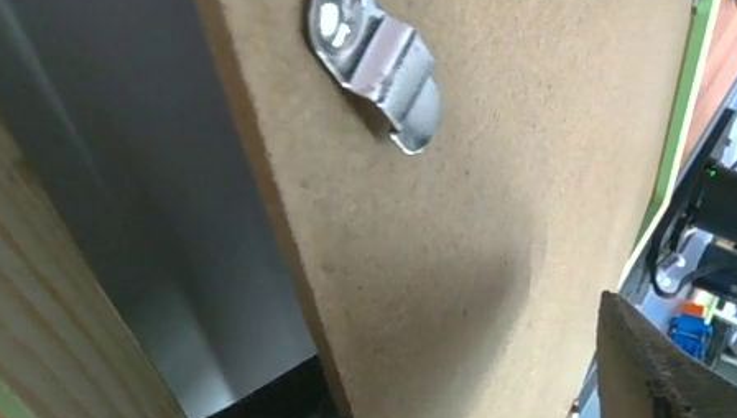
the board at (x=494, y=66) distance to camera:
0.112 m
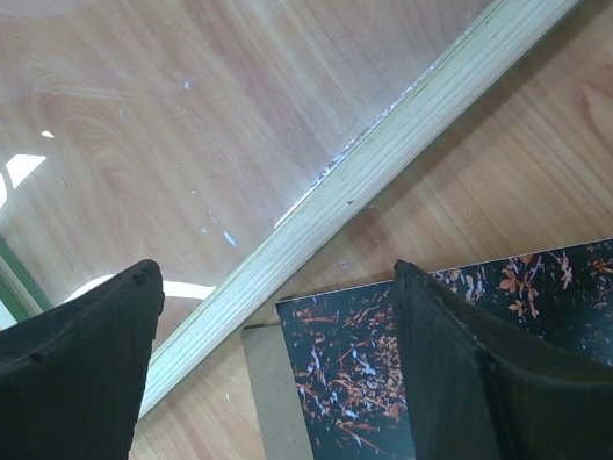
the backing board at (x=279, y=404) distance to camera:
0.229 m
